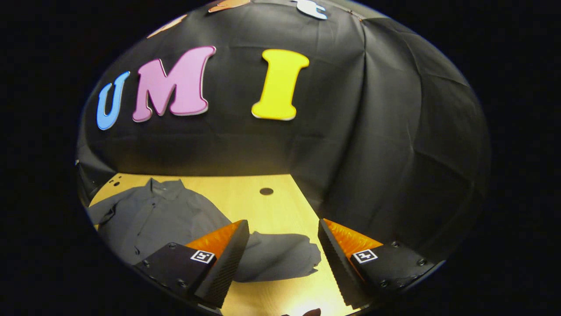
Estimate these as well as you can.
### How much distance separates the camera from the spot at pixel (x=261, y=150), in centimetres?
~54.8 centimetres.

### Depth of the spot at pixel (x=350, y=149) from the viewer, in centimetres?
~53.9 centimetres.

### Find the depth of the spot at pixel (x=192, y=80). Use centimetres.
~31.2 centimetres.

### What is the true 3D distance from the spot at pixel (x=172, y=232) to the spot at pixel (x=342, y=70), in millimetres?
~811 millimetres.

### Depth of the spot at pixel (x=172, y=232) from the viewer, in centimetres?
~22.9 centimetres.

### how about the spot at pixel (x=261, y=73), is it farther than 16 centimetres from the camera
Yes.

